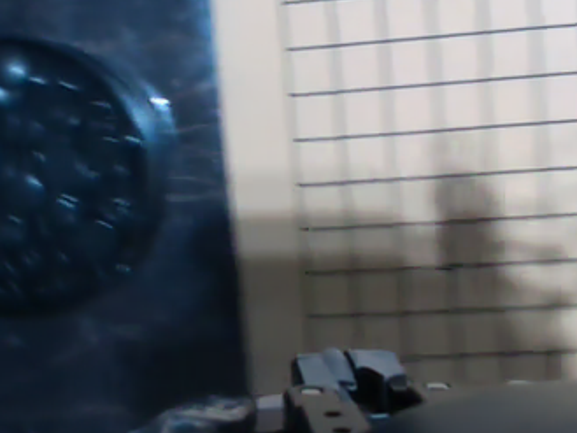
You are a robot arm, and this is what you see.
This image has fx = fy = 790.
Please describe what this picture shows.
The picture shows a blurry close view of a dark blue, glossy area with a round, bumpy feature on the left, a pale surface with dark parallel lines and soft shadows on the right, and part of a mechanical device at the bottom edge.

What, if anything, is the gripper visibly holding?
Nothing that can be seen.

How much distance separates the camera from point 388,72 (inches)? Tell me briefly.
The camera is separated from point 388,72 by 15.6 inches.

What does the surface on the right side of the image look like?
It is a pale surface marked with thin, dark, nearly horizontal lines.

